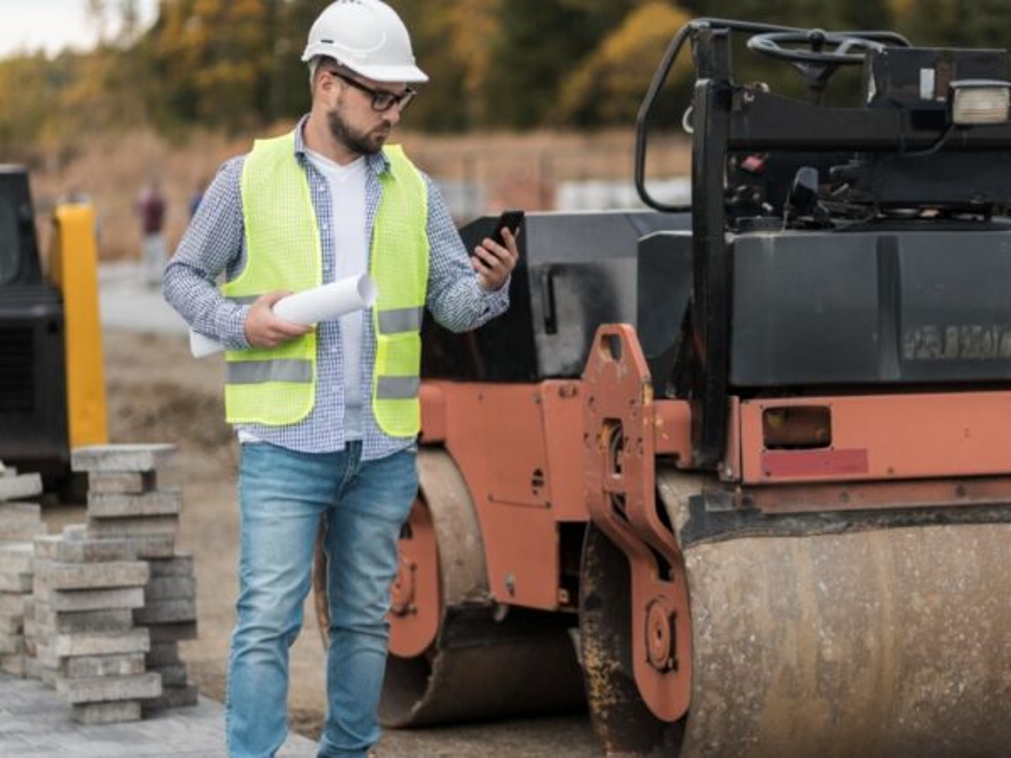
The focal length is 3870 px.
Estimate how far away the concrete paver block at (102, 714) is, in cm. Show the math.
Edges: (70, 714), (142, 710)
Physical size ≈ 20.7 cm
Size in pixels = √((142 − 70)² + (714 − 710)²) = 72 px
Distance = focal length × physical size ÷ size in pixels = 3870 × 20.7 ÷ 72 = 1112.6 cm
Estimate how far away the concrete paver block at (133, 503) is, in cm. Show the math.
Edges: (87, 505), (180, 500)
Physical size ≈ 27.3 cm
Size in pixels = √((180 − 87)² + (505 − 500)²) = 93 px
Distance = focal length × physical size ÷ size in pixels = 3870 × 27.3 ÷ 93 = 1136.0 cm
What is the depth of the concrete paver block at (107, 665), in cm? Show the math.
Edges: (58, 667), (145, 664)
Physical size ≈ 24.9 cm
Size in pixels = √((145 − 58)² + (667 − 664)²) = 87 px
Distance = focal length × physical size ÷ size in pixels = 3870 × 24.9 ÷ 87 = 1107.6 cm
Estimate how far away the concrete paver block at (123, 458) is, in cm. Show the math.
Edges: (71, 457), (171, 456)
Physical size ≈ 29.2 cm
Size in pixels = √((171 − 71)² + (457 − 456)²) = 100 px
Distance = focal length × physical size ÷ size in pixels = 3870 × 29.2 ÷ 100 = 1130.0 cm
